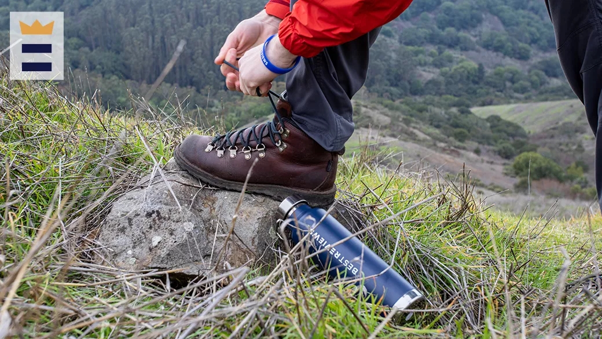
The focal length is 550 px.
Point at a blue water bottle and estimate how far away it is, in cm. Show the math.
Pixel: (347, 254)
Edges: (281, 203), (413, 303)
Span in pixels = sqrt((413 - 281)^2 + (303 - 203)^2) = 166 px
Real span: about 27.4 cm
Depth = focal length * real span / span in pixels = 550 * 27.4 / 166 = 90.8 cm
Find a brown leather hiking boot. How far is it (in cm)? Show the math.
Pixel: (272, 163)
Edges: (176, 149), (335, 170)
Span in pixels = sqrt((335 - 176)^2 + (170 - 149)^2) = 160 px
Real span: about 31.5 cm
Depth = focal length * real span / span in pixels = 550 * 31.5 / 160 = 108.3 cm
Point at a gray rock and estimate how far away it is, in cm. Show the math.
Pixel: (187, 226)
Edges: (102, 226), (275, 230)
Span in pixels = sqrt((275 - 102)^2 + (230 - 226)^2) = 173 px
Real span: about 31.6 cm
Depth = focal length * real span / span in pixels = 550 * 31.6 / 173 = 100.5 cm
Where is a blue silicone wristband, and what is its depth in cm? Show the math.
Pixel: (273, 65)
Edges: (261, 48), (289, 71)
Span in pixels = sqrt((289 - 261)^2 + (71 - 48)^2) = 36 px
Real span: about 6.4 cm
Depth = focal length * real span / span in pixels = 550 * 6.4 / 36 = 97.8 cm
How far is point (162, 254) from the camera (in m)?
0.944
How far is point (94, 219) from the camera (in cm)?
101.2
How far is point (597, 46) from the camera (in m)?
1.003
